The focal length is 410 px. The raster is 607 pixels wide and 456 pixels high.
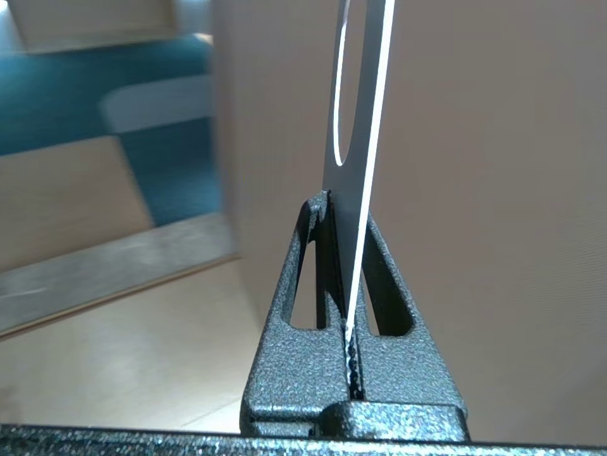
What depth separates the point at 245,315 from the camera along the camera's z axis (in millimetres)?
1205

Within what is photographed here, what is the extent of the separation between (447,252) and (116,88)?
7.528 feet

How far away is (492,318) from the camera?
300 millimetres

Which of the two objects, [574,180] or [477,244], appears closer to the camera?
[574,180]

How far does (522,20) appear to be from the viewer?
22.6 centimetres

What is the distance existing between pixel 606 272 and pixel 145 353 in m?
1.10

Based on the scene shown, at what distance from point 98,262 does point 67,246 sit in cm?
15.0

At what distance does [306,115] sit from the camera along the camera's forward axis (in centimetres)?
54.6

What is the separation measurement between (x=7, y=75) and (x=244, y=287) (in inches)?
77.46

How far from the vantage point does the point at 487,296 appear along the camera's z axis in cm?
29.9

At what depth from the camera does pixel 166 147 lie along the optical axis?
5.961 ft

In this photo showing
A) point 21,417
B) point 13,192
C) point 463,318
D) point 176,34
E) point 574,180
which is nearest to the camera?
point 574,180

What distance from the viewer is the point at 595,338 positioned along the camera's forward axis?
0.23 m

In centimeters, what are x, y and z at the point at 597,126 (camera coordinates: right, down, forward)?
(14.3, -4.9, 20.2)

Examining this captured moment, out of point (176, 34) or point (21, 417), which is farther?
point (176, 34)

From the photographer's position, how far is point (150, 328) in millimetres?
1150

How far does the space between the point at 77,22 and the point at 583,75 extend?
9.705ft

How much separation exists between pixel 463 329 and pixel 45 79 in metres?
2.57

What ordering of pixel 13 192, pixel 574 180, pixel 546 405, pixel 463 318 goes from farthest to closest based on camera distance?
pixel 13 192 > pixel 463 318 > pixel 546 405 > pixel 574 180

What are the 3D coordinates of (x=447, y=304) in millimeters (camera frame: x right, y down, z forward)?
(121, 64, 347)

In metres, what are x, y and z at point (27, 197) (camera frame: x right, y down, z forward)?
(-1.036, -0.115, 1.502)

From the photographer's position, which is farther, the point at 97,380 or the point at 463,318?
the point at 97,380

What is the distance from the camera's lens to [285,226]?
0.74 meters
